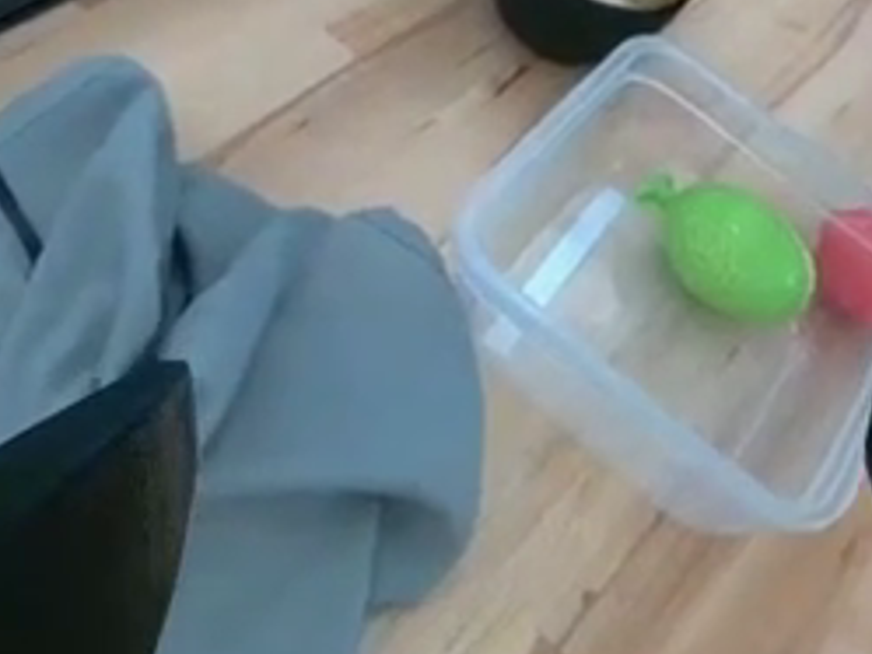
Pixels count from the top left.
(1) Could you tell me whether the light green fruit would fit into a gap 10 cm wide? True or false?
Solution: True
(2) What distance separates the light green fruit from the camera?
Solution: 47 cm
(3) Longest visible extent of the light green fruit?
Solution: 9 cm
